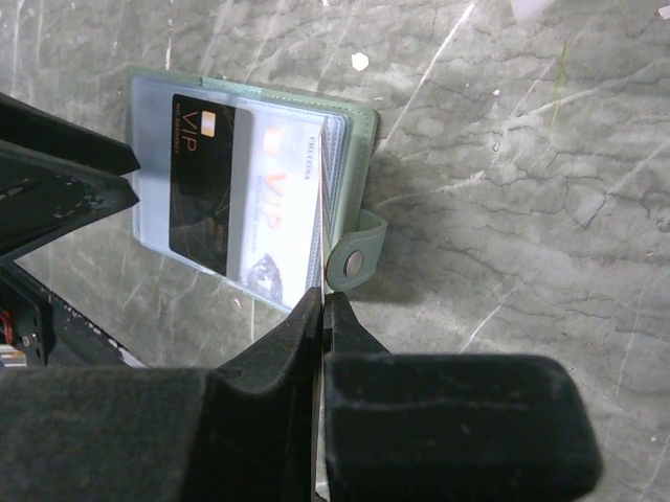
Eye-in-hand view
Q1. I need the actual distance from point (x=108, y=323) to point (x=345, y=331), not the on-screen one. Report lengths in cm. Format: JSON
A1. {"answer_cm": 28.3}

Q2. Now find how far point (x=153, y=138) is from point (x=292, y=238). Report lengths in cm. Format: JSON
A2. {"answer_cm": 10.0}

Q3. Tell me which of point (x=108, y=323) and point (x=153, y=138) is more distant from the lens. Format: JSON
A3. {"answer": "point (x=108, y=323)"}

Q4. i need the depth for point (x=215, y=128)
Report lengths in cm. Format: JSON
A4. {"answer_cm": 19.2}

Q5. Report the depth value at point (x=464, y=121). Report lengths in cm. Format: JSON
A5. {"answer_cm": 14.8}

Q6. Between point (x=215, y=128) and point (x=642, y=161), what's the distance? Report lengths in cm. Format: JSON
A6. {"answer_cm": 16.8}

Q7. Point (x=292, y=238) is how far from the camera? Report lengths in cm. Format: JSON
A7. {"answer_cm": 18.6}

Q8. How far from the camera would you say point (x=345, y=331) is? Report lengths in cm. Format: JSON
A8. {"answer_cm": 10.2}

